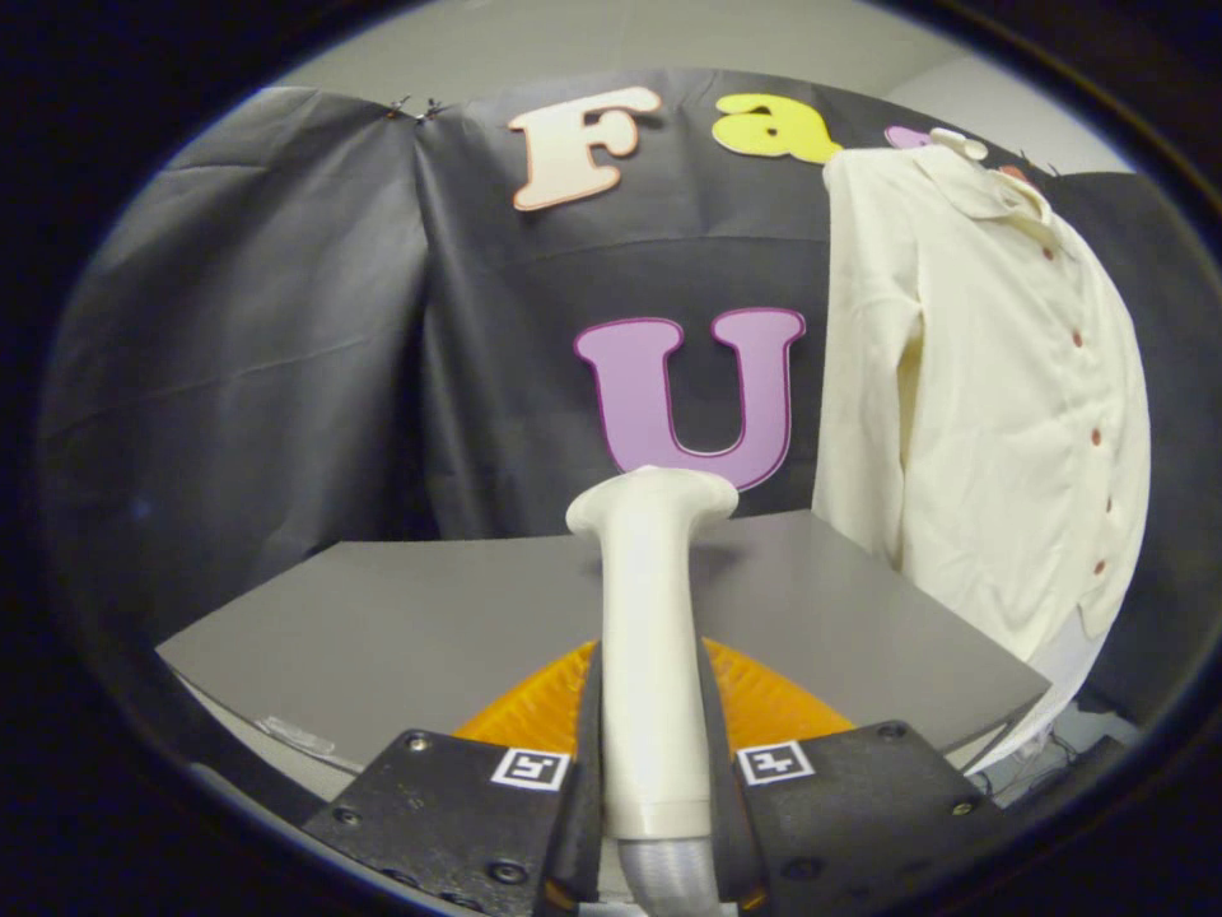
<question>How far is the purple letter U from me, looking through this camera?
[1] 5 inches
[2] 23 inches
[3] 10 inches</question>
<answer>2</answer>
